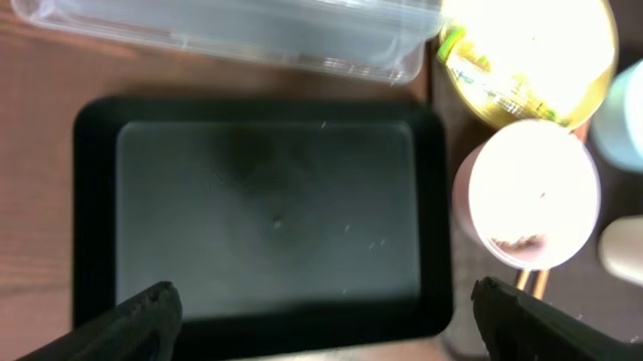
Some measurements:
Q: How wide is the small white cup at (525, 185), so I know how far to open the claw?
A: 12.2 centimeters
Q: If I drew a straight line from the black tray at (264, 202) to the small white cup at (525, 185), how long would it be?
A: 23.5 centimeters
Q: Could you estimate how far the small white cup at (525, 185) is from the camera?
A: 29.6 centimeters
